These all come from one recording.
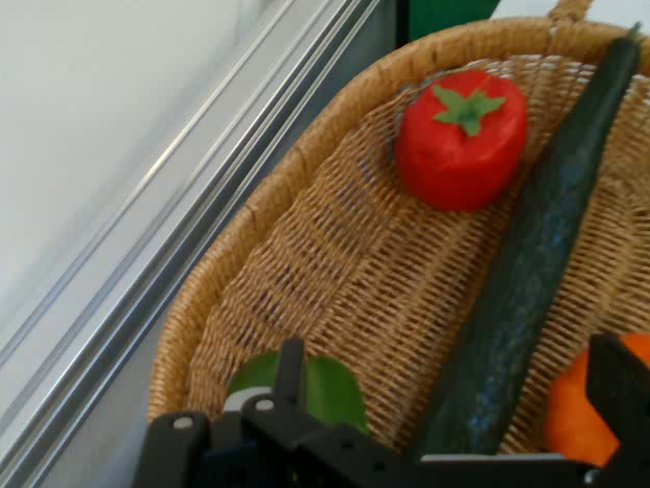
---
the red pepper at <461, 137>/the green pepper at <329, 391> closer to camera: The green pepper
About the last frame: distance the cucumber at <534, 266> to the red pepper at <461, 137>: 0.076m
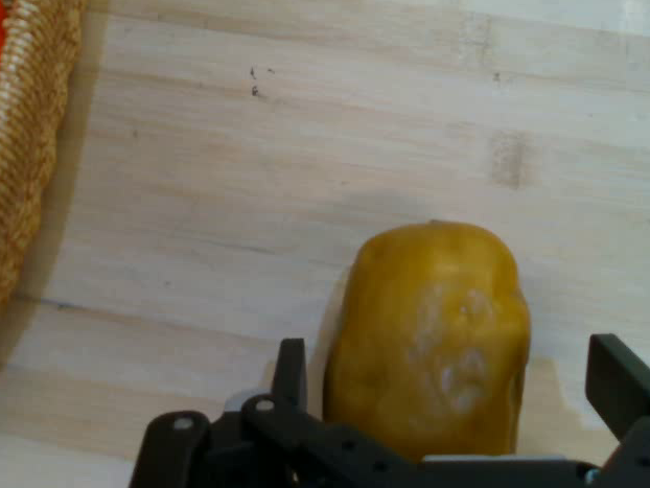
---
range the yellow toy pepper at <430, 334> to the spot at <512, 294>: 0.028m
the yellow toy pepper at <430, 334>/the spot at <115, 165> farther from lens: The spot at <115, 165>
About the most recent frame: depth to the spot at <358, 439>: 0.111m
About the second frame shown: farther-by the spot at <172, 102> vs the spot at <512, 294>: 0.067m
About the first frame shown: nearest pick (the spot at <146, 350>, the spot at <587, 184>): The spot at <587, 184>
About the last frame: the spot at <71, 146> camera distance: 0.242m
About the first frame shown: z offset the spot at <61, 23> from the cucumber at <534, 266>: 0.080m
